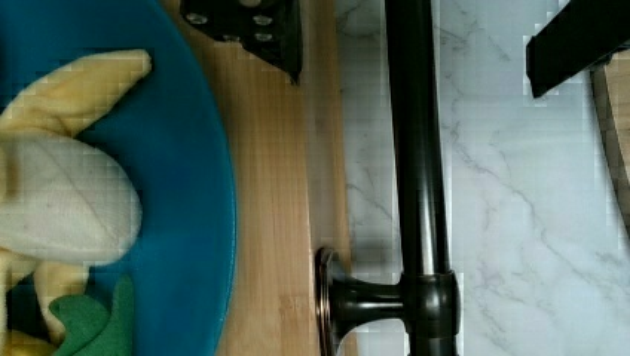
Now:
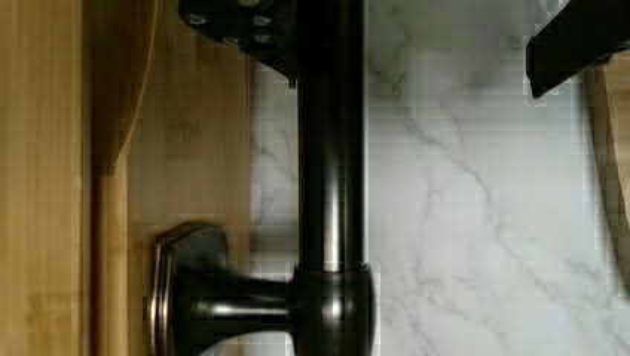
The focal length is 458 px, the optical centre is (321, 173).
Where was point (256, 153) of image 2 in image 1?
[347, 187]
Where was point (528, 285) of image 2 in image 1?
[568, 274]
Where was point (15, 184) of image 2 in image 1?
[267, 227]
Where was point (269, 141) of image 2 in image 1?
[356, 178]
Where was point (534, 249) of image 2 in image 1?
[570, 247]
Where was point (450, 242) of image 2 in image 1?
[506, 246]
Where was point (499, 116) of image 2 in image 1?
[535, 148]
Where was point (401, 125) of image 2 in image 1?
[461, 159]
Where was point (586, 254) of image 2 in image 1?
[610, 247]
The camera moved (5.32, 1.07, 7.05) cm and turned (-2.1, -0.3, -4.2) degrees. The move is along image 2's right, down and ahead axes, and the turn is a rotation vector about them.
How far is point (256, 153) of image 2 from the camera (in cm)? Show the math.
In image 1: (347, 187)
Lens distortion: small
Corrected for the turn = (347, 187) rotated by (2.1, 0.3, 4.2) degrees = (349, 172)
Parallax in x = 349 − 256 = 93 px
Pixels from centre = 349 − 321 = 28 px
Depth = (focal length × move right − pixels from centre × move ahead) ÷ parallax = (458 × 5.32 − 28 × 7.05) ÷ 93 = (2436.56 − 197.4) ÷ 93 = 2239.16 ÷ 93 = 24.1 cm
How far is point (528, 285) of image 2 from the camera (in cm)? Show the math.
In image 1: (568, 274)
Lens distortion: small
Corrected for the turn = (568, 274) rotated by (2.1, 0.3, 4.2) degrees = (562, 275)
Parallax in x = 562 − 528 = 34 px
Pixels from centre = 562 − 321 = 241 px
Depth = (focal length × move right − pixels from centre × move ahead) ÷ parallax = (458 × 5.32 − 241 × 7.05) ÷ 34 = (2436.56 − 1699.05) ÷ 34 = 737.51 ÷ 34 = 21.7 cm
